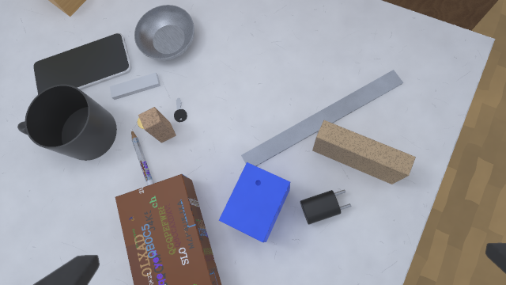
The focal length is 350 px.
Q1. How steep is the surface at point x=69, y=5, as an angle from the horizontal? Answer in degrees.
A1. 90

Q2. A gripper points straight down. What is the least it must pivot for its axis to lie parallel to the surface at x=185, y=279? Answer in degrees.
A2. 90

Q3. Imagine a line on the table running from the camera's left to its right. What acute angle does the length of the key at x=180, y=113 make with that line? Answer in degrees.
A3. 82

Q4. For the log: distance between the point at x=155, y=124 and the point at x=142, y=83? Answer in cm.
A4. 11

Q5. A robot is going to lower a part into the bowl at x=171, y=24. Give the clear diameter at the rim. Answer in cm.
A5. 9

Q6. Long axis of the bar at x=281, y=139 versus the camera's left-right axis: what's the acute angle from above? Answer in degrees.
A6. 29

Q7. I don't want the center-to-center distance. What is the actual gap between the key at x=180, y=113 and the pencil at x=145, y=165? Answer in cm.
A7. 6

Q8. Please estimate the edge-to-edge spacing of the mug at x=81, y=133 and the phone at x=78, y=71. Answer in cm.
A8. 3

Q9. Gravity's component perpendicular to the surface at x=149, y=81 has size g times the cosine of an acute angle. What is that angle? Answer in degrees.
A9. 2

